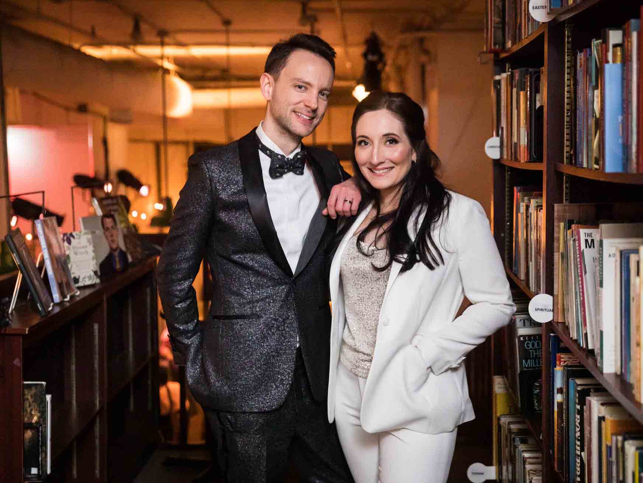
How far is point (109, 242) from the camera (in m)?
3.625
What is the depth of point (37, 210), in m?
3.436
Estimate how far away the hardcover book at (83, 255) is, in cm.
326.4
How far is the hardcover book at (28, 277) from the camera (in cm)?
261.3
